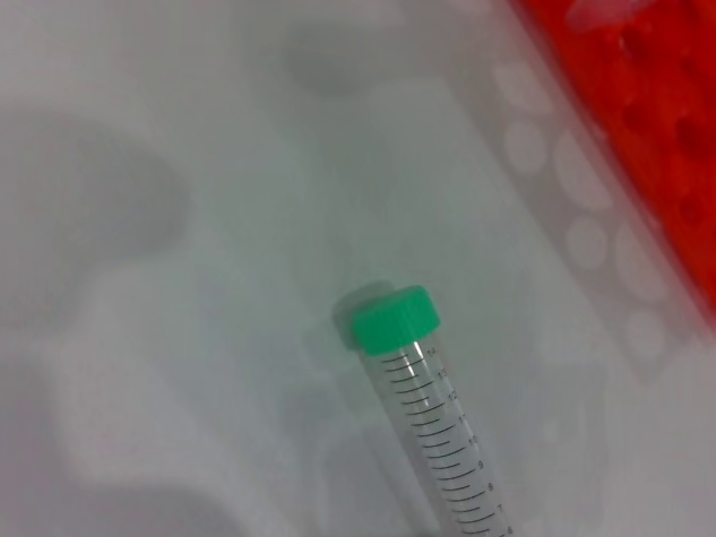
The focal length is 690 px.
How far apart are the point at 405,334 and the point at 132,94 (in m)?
0.082

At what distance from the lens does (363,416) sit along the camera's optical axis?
170 mm

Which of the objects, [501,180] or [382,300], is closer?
[382,300]

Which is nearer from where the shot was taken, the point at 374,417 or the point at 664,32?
the point at 374,417

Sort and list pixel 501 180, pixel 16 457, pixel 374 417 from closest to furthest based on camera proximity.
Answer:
pixel 16 457 < pixel 374 417 < pixel 501 180

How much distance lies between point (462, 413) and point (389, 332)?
0.027m

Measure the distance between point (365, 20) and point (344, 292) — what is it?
2.91 inches

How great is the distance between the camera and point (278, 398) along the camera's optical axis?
0.160m

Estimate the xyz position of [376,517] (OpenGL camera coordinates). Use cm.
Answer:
(0.4, -6.0, -16.7)

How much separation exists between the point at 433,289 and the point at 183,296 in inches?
2.61

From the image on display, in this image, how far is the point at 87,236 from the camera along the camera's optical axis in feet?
0.480

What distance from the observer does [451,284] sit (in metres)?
0.187

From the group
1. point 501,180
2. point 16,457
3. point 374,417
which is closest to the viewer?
point 16,457

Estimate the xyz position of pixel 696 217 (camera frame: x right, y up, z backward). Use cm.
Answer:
(10.8, 1.6, -22.3)

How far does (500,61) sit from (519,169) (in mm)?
32

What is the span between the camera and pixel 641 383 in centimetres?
21.4

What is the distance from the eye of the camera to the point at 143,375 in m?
0.148

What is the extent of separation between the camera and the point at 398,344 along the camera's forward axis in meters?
0.158

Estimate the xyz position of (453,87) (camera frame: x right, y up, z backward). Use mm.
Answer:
(27, 51, -196)

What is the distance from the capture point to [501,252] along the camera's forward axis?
0.196m

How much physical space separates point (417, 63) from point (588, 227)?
0.073m

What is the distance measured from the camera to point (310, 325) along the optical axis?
166 millimetres

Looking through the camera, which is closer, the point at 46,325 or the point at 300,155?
the point at 46,325
